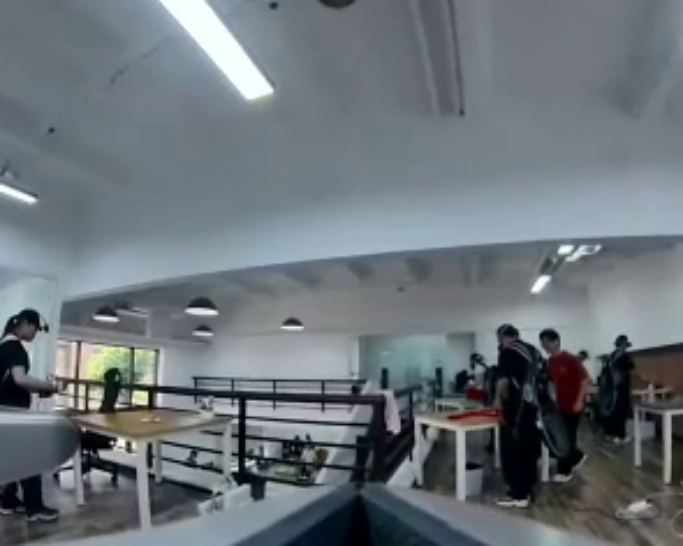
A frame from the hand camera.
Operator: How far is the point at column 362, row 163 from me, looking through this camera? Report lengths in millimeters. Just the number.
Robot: 3320
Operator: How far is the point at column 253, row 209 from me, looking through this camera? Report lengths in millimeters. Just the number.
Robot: 3617
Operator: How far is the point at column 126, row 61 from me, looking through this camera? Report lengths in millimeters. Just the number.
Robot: 2815
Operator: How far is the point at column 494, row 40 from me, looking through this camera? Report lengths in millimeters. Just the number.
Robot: 2400
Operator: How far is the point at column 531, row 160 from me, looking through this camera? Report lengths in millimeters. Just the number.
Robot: 2776
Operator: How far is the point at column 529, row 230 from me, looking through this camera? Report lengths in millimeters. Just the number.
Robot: 2621
